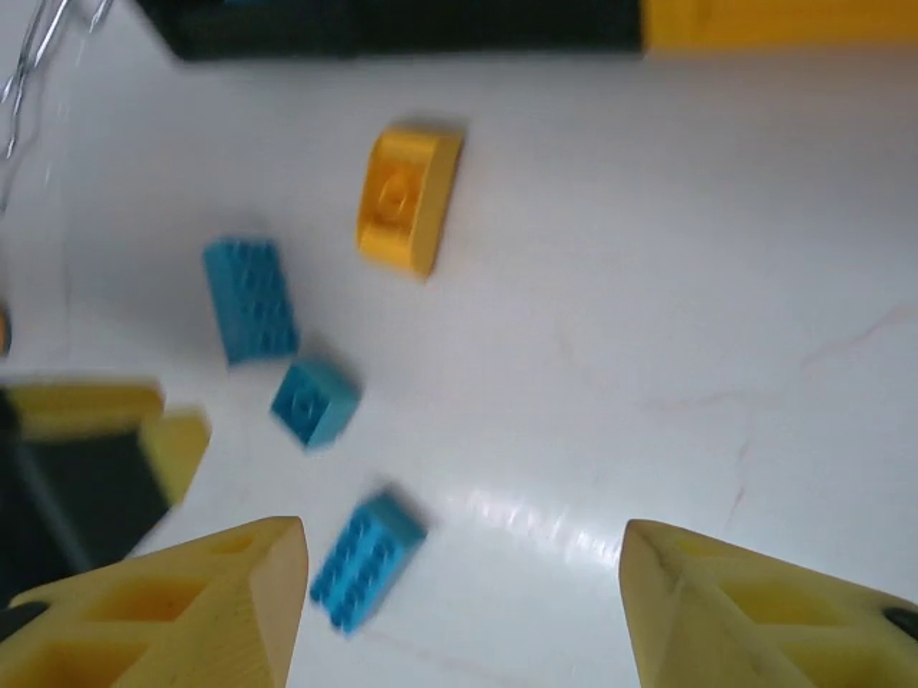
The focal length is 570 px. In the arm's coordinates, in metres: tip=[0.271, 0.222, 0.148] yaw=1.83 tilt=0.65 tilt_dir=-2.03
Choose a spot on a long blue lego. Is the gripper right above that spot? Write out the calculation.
Long blue lego: at (380, 538)
Where the gripper would land: (643, 416)
Offset right in the picture ~ -0.111 m
Offset up in the picture ~ -0.064 m
Picture right, in the arm's axes = (cos(yaw), sin(yaw)) = (cos(1.83), sin(1.83)) = (-0.256, 0.967)
Picture up, in the arm's axes = (-sin(yaw), cos(yaw)) = (-0.967, -0.256)
Move = offset right * picture right + offset up * picture up = -0.111 * (-0.256, 0.967) + (-0.064) * (-0.967, -0.256) = (0.090, -0.091) m
New position = tip + move = (0.271, 0.222) + (0.090, -0.091) = (0.361, 0.131) m
Length of the move = sqrt(0.090**2 + (-0.091)**2) = 0.128 m
Lined up (within 0.02 m)? 0.128 >= 0.02, so no
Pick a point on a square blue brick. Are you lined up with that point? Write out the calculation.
Square blue brick: at (247, 280)
Where the gripper would land: (643, 416)
Offset right in the picture ~ -0.189 m
Offset up in the picture ~ 0.054 m
Picture right, in the arm's axes = (cos(yaw), sin(yaw)) = (cos(1.83), sin(1.83)) = (-0.256, 0.967)
Picture up, in the arm's axes = (-sin(yaw), cos(yaw)) = (-0.967, -0.256)
Move = offset right * picture right + offset up * picture up = -0.189 * (-0.256, 0.967) + 0.054 * (-0.967, -0.256) = (-0.004, -0.197) m
New position = tip + move = (0.271, 0.222) + (-0.004, -0.197) = (0.267, 0.025) m
Length of the move = sqrt((-0.004)**2 + (-0.197)**2) = 0.197 m
Lined up (within 0.02 m)? 0.197 >= 0.02, so no
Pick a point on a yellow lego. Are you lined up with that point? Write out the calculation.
Yellow lego: at (412, 161)
Where the gripper would land: (643, 416)
Offset right in the picture ~ -0.089 m
Offset up in the picture ~ 0.101 m
Picture right, in the arm's axes = (cos(yaw), sin(yaw)) = (cos(1.83), sin(1.83)) = (-0.256, 0.967)
Picture up, in the arm's axes = (-sin(yaw), cos(yaw)) = (-0.967, -0.256)
Move = offset right * picture right + offset up * picture up = -0.089 * (-0.256, 0.967) + 0.101 * (-0.967, -0.256) = (-0.075, -0.112) m
New position = tip + move = (0.271, 0.222) + (-0.075, -0.112) = (0.196, 0.110) m
Length of the move = sqrt((-0.075)**2 + (-0.112)**2) = 0.135 m
Lined up (within 0.02 m)? 0.135 >= 0.02, so no
